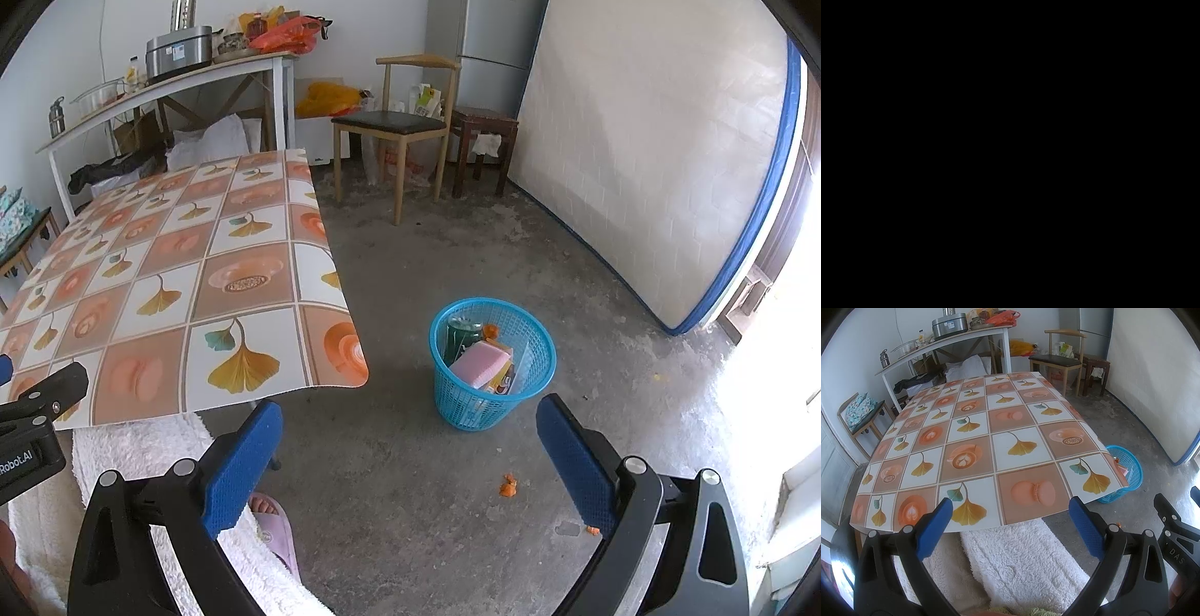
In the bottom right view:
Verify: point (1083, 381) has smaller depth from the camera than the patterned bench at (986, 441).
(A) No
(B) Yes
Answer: A
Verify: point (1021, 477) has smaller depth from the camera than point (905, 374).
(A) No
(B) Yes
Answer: B
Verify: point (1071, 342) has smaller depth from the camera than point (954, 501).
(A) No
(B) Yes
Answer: A
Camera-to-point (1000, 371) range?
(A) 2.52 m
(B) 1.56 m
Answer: B
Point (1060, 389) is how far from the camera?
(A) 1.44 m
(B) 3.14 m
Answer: A
